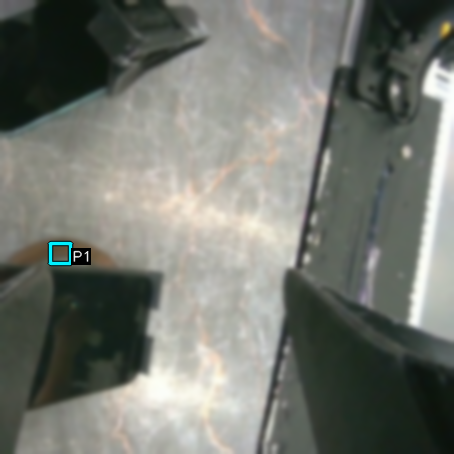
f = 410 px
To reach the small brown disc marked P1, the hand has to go left.
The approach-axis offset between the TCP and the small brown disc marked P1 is three inches.
